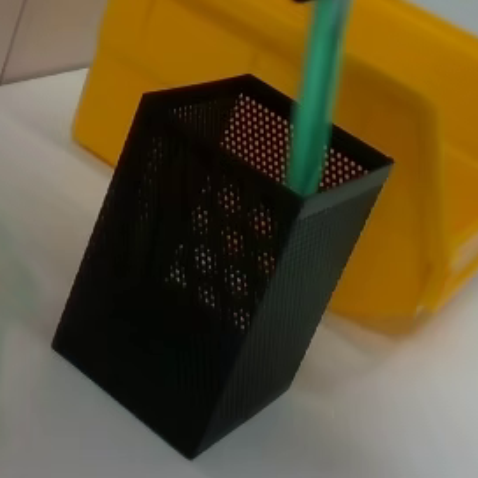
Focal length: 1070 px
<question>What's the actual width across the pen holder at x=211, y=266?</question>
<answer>9.4 cm</answer>
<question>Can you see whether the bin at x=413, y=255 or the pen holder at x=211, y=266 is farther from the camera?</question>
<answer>the bin</answer>
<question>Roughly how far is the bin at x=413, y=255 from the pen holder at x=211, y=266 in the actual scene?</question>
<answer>13.3 cm</answer>
